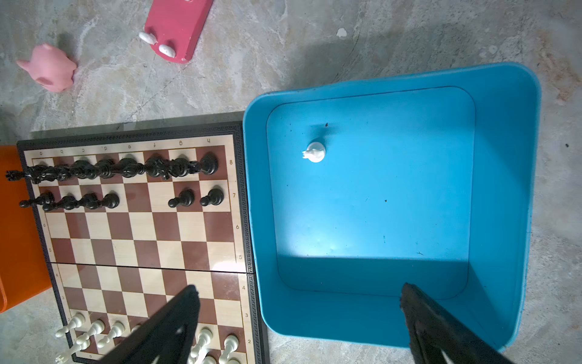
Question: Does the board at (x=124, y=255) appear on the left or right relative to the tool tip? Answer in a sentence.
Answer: To line up with the board, the gripper must shift left.

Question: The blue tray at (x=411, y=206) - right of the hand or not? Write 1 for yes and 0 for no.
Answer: 1

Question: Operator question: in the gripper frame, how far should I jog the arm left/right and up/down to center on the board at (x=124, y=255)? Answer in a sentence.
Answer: To center the board at (x=124, y=255) on the tool axis, the gripper moves 8.0 in left and 3.8 in down.

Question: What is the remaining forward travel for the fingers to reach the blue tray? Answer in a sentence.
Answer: Along the gripper's pointing direction, the blue tray lies ahead of the fingertips by 3.8 in.

